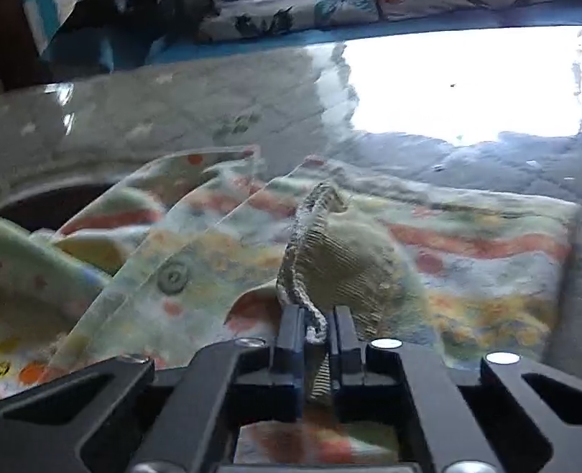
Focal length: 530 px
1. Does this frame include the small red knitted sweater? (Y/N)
N
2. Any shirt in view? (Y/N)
Y
